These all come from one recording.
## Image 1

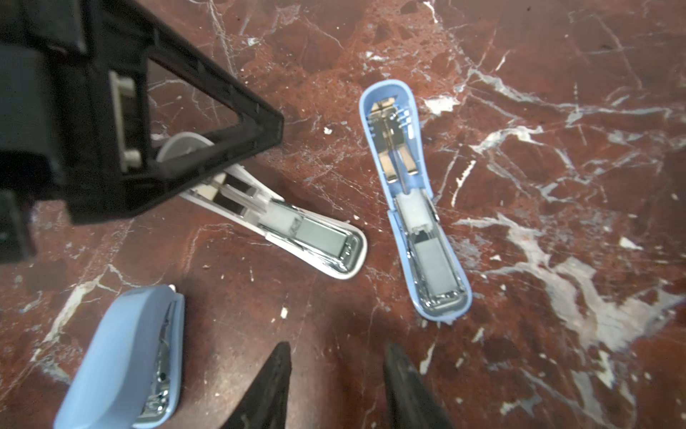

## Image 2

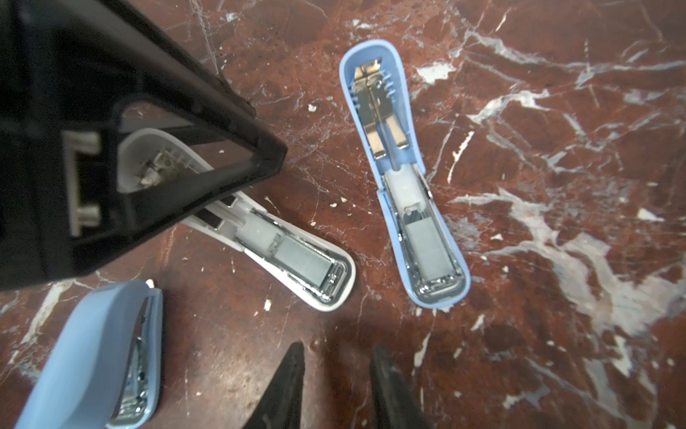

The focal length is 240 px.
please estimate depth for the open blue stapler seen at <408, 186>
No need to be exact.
11 centimetres.
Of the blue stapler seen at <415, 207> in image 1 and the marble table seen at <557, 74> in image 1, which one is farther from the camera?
The marble table.
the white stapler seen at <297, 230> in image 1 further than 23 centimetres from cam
No.
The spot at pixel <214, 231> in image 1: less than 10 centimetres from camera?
No.
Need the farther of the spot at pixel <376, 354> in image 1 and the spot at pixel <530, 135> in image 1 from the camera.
The spot at pixel <530, 135> in image 1.
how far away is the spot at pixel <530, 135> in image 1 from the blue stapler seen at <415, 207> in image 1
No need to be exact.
9 centimetres.
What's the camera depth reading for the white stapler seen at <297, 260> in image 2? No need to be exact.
12 centimetres.
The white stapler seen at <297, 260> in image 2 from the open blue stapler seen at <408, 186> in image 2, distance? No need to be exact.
6 centimetres.
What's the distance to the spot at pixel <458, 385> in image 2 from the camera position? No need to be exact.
10 centimetres.
